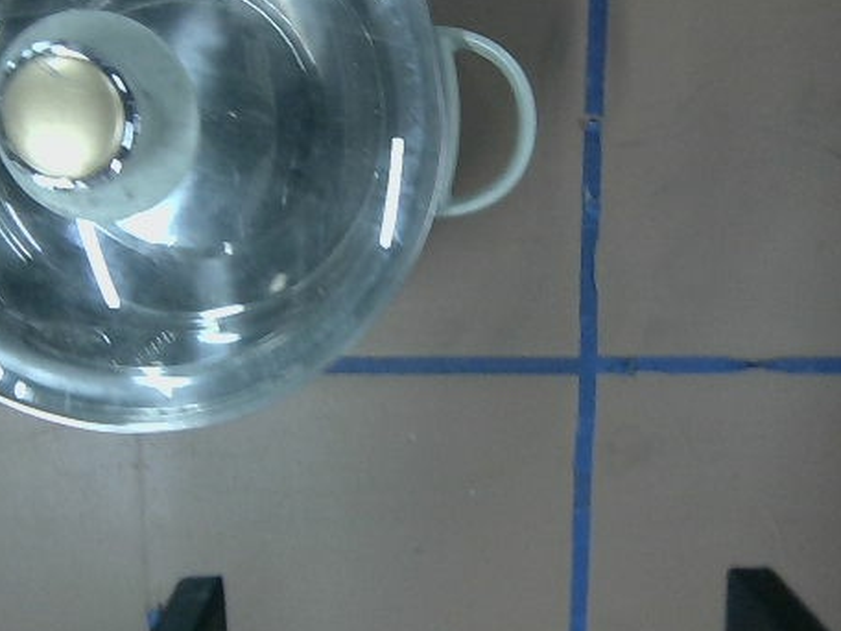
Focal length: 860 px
Query: How far do I shift left or right to line up with the lid near (x=131, y=163) in meters?
Result: Left 0.10 m
Query: From the end effector's own viewpoint, up or down to point at the lid near (x=131, y=163)?
Result: Up
Query: The lid near (x=131, y=163) — depth in meters?
Result: Approximately 0.27 m
